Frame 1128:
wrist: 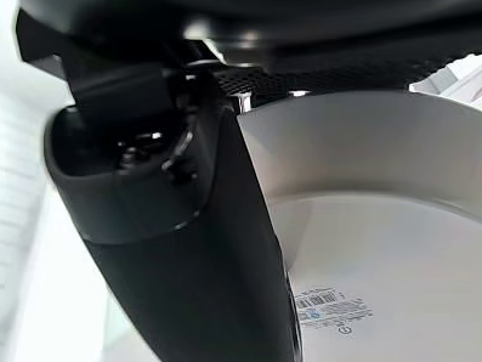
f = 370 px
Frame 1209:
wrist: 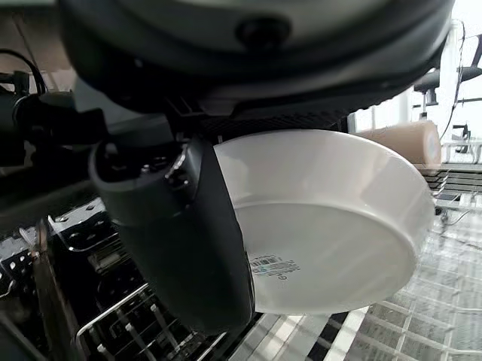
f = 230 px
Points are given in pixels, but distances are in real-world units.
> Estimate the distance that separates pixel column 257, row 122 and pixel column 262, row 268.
9.4 centimeters
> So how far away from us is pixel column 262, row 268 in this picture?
14.1 centimeters
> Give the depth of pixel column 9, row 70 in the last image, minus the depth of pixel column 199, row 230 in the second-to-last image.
10.1 centimeters
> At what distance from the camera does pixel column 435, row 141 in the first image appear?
14.3 centimeters
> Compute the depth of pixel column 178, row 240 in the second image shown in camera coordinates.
6.3 centimeters
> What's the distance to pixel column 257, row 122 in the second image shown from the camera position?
8.2 centimeters
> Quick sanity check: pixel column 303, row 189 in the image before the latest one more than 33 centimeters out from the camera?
nope
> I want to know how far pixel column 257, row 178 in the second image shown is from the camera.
9.8 centimeters
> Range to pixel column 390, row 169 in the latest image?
10.1 centimeters
